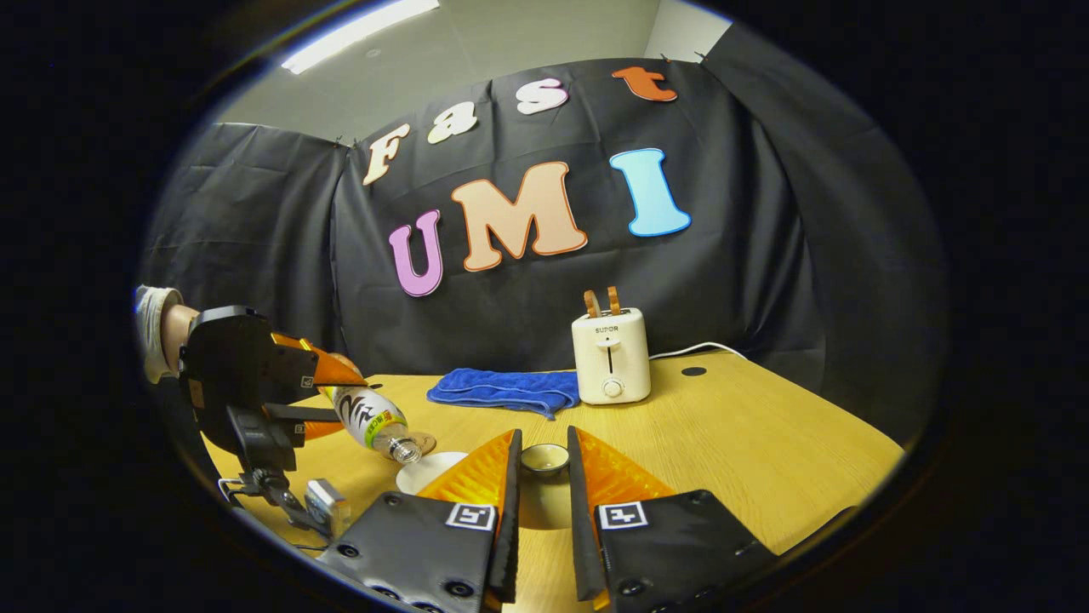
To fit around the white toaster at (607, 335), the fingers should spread 0.120 metres.
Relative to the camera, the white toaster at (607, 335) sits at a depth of 0.420 metres.
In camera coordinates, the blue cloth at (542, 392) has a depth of 0.477 metres.
